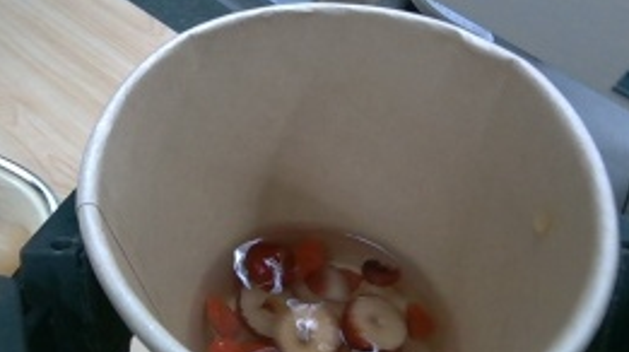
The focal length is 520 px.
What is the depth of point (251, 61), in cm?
10.9
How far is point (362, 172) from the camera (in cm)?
13.6
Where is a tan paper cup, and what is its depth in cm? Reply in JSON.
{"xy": [338, 116], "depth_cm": 12.7}
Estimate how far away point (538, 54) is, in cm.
131.4
